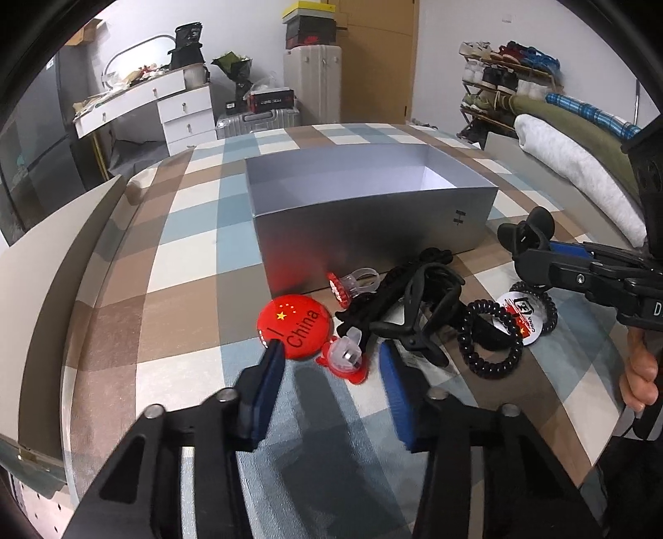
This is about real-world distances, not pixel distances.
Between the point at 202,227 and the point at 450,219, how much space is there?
0.220 meters

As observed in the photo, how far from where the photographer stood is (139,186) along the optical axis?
1.002ft

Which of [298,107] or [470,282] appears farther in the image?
[298,107]

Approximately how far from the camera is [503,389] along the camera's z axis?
0.392 feet

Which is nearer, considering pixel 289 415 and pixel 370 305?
pixel 289 415

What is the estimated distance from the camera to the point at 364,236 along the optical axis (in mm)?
149

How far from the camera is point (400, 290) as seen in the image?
152 mm

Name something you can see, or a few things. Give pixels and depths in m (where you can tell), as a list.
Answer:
- open silver box (373, 216): 0.140 m
- white badge (520, 311): 0.145 m
- red toy ring (344, 360)
- beige box lid (50, 265)
- shoe rack (510, 79)

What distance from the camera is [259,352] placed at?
0.456 ft

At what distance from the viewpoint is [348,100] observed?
1.771 m

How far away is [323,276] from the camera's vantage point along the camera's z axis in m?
0.161

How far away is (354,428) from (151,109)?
88.29 inches

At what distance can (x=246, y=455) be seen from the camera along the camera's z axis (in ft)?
0.323

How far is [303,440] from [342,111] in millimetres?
2330

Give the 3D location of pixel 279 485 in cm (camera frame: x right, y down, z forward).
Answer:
(-2.4, 9.4, 9.0)

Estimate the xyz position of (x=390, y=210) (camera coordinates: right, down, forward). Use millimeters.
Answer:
(35, -42, 141)

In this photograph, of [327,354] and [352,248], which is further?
[352,248]

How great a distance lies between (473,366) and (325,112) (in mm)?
1721
